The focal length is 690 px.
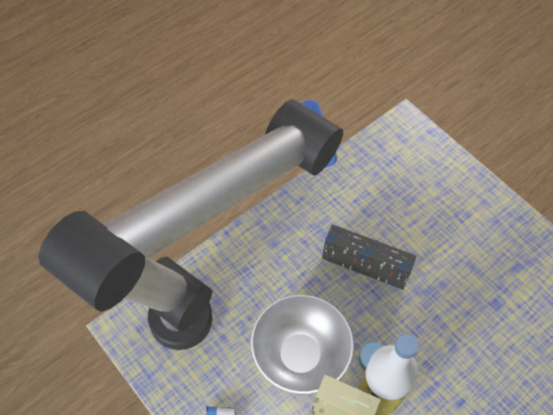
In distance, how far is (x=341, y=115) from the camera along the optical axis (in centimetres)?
264.7

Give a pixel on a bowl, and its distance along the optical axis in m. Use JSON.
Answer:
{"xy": [301, 343], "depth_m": 1.267}

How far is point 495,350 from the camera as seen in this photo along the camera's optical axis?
1.272m

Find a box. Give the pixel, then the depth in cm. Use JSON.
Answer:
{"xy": [368, 257], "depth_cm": 127.5}

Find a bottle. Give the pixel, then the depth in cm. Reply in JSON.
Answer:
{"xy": [391, 373], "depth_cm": 101.8}

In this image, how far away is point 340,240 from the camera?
4.222 feet

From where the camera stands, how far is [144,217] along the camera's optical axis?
893 mm

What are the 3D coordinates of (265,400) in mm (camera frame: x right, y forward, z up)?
(-19, 1217, -343)

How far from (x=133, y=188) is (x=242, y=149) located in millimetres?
1500

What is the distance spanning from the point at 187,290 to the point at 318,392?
0.270 metres

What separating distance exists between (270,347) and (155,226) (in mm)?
450

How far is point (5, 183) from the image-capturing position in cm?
246.1

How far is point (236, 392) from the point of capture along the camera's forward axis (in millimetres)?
1223

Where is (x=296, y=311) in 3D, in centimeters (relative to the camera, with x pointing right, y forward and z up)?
(3.8, 127.3, -19.3)

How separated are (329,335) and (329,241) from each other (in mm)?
174

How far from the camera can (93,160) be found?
8.265 ft

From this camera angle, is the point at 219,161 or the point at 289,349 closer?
the point at 219,161

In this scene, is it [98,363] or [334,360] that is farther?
[98,363]

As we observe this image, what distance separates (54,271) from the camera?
0.848m

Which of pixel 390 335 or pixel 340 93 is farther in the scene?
pixel 340 93
